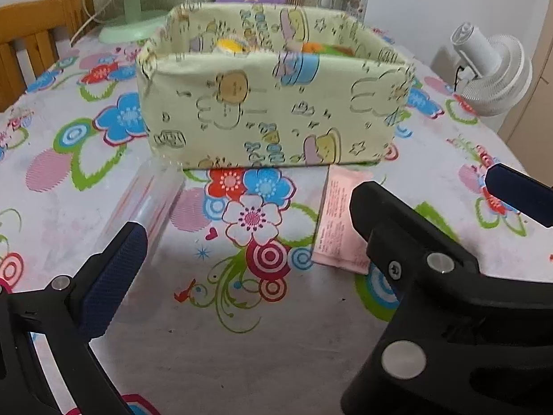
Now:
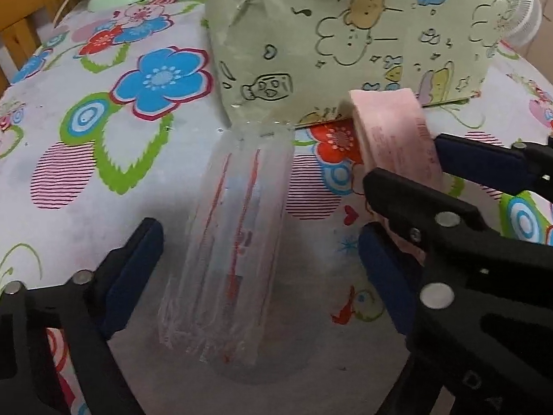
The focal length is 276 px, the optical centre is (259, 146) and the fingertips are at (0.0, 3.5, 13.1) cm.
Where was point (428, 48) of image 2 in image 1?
[304, 118]
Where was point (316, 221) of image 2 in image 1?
[187, 231]
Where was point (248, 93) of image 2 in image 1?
[158, 140]
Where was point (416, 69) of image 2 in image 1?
[295, 134]
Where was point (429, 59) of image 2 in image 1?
[307, 127]
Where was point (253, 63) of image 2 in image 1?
[157, 123]
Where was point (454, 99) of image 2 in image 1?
[353, 160]
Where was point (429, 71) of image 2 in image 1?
[310, 136]
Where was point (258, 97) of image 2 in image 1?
[165, 144]
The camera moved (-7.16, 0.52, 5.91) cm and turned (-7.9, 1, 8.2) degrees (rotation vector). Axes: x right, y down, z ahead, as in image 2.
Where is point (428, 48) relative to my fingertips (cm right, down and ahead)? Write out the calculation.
In image 1: (304, 118)
Lens distortion: too large to triangulate
Estimated depth ≈ 12.5 cm
Right of the camera ≈ 9.4 cm
Down from the camera ≈ -5.4 cm
From the fingertips = (right, down, depth) - fingertips = (9.4, -5.4, 12.5) - (0.0, 3.5, 13.1) = (9.4, -8.9, -0.6) cm
Between the fingers? no
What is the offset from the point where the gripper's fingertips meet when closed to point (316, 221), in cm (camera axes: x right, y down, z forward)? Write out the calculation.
In image 1: (187, 231)
Lens distortion: small
Without the rotation = (187, 231) rotated by (7.9, -1, -8.2) degrees = (194, 201)
Parallax in x = 194 - 316 = -122 px
Pixels from centre = 194 - 259 = -65 px
Depth = (focal length × move right - pixels from centre × move ahead) / parallax = (276 × (-7.16) - (-65) × 5.91) / (-122) = (-1976.16 - (-384.15)) / (-122) = -1592.01 / (-122) = 13.0 cm
Right of the camera ≈ 2.8 cm
Down from the camera ≈ 3.7 cm
From the fingertips = (right, down, depth) - fingertips = (2.8, 3.7, 13.0) - (0.0, 3.5, 13.1) = (2.8, 0.2, -0.1) cm
Between the fingers? maybe
